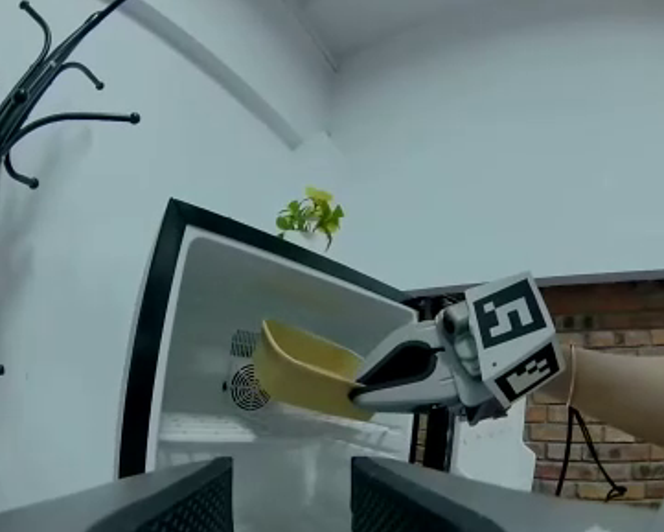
| container visible | true |
| spatial distance the spot at pixel (304, 348) to the spot at pixel (287, 120) (meters) | 1.107 |
